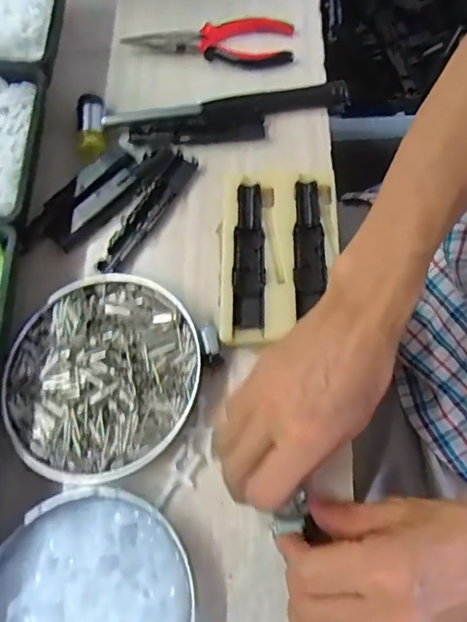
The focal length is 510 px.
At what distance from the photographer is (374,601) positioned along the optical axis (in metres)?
0.271

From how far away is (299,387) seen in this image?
0.961ft

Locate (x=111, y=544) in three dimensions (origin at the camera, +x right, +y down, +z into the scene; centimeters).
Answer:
(-7.1, 14.1, 34.8)

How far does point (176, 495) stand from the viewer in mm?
365

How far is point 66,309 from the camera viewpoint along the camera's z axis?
39.4 cm

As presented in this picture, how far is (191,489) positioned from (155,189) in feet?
0.770

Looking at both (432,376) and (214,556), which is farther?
(432,376)

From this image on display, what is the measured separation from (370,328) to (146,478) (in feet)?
0.607

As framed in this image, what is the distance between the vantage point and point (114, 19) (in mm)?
494

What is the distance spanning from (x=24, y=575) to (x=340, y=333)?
0.242m

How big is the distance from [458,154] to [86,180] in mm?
301

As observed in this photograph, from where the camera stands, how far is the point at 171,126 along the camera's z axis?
1.462 ft

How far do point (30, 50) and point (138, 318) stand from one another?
10.37 inches

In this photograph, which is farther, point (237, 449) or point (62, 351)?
point (62, 351)

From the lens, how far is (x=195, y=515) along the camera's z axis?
1.177 ft

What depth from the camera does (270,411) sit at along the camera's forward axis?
0.301 m

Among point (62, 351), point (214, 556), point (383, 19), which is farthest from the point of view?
point (383, 19)

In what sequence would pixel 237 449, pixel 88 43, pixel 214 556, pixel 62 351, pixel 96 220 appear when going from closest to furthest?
pixel 237 449 → pixel 214 556 → pixel 62 351 → pixel 96 220 → pixel 88 43

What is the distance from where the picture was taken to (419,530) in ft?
0.917

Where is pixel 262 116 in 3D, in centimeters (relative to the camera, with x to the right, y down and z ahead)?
(2.7, -17.6, 43.8)

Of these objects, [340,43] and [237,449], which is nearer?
[237,449]

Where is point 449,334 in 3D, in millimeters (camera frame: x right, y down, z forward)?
(198, 20, 443)

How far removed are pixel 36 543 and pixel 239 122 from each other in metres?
0.345
